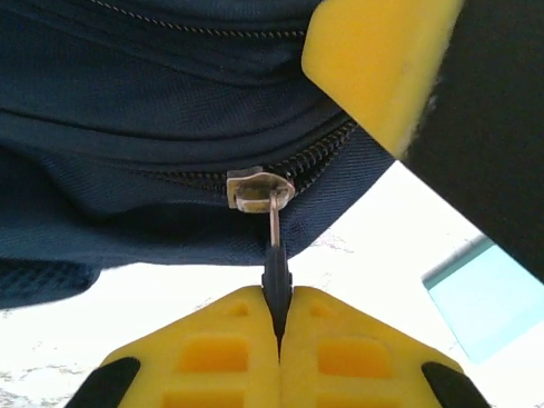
- spatial distance the surface at column 371, row 123 to the surface at column 343, row 316: 3 centimeters
- the surface at column 368, row 324 camera range: 8 centimeters
- camera depth of the surface at column 83, row 69: 14 centimeters
- camera depth of the surface at column 543, row 351: 30 centimeters
- Euclidean the surface at column 83, row 69–the surface at column 368, row 324: 13 centimeters
- real distance the surface at column 543, row 351 to the surface at column 275, row 338: 30 centimeters
